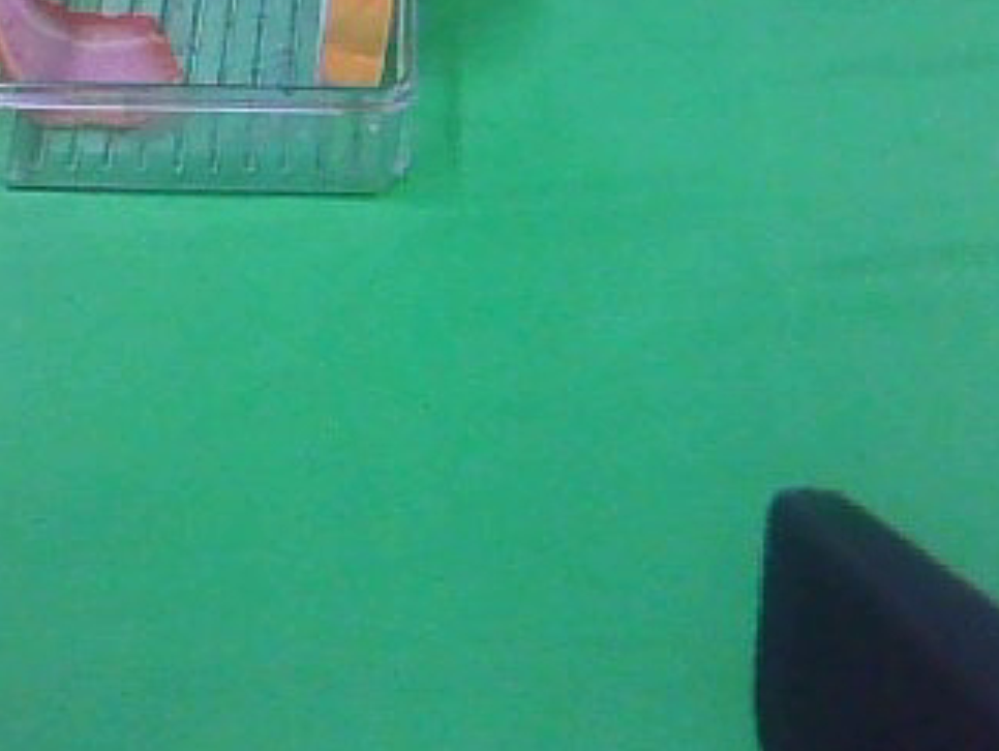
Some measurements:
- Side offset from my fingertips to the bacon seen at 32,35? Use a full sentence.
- Lining my fingers up with the bacon seen at 32,35 takes a sideways move of 8.2 centimetres to the left.
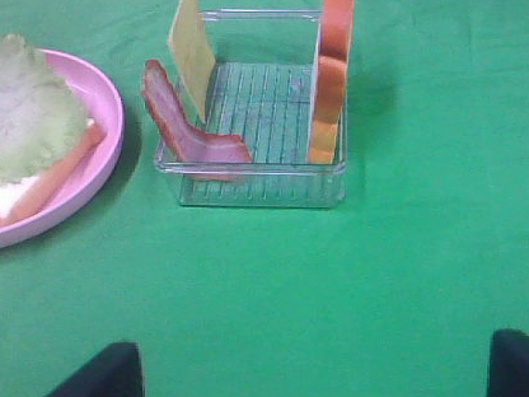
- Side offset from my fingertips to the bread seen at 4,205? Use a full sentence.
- Lining my fingers up with the bread seen at 4,205 takes a sideways move of 20.5 centimetres to the left.
